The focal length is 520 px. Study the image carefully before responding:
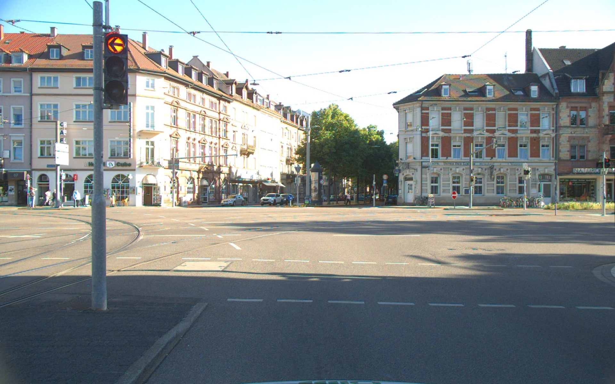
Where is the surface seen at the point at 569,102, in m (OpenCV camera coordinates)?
(28.93, -9.25, 58.22)

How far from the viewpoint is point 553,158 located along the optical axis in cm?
5798

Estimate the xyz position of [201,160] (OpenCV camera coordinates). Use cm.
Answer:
(-1469, -362, 6844)

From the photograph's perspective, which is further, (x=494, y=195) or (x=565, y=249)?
(x=494, y=195)

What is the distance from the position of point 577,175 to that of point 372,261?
55452 mm

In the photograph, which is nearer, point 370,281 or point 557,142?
point 370,281

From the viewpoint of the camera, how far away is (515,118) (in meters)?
58.2

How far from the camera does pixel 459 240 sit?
1554 cm

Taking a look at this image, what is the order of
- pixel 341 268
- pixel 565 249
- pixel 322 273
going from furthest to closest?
pixel 565 249 > pixel 341 268 > pixel 322 273

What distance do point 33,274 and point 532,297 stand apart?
797 cm

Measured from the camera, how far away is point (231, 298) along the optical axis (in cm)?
711

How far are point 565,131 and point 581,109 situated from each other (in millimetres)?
3052

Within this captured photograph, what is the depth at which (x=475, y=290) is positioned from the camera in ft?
26.3

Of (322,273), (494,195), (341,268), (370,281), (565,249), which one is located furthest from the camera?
(494,195)

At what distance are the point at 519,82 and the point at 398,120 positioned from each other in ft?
50.1

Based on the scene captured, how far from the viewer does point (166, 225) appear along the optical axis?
801 inches

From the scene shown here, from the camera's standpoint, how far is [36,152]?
187 ft

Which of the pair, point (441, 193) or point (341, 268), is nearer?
point (341, 268)

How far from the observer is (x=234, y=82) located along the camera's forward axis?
254 ft

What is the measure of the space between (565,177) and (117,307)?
60.4 meters

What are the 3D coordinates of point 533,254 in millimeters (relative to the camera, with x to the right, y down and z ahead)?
(5341, 1515, 12483)

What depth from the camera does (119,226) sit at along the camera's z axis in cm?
2028

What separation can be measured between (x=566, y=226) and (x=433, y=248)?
1066cm
